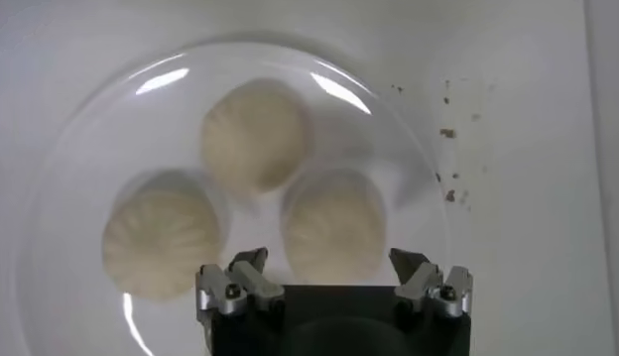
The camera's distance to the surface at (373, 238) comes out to 26.5 centimeters.
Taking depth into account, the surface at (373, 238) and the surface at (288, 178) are 8.4 centimeters apart.
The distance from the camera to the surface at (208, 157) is 25.6 centimeters.
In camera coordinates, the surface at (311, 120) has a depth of 26.5 centimeters.
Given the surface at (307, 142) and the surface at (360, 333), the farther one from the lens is the surface at (307, 142).
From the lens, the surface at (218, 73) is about 25.3 centimeters away.
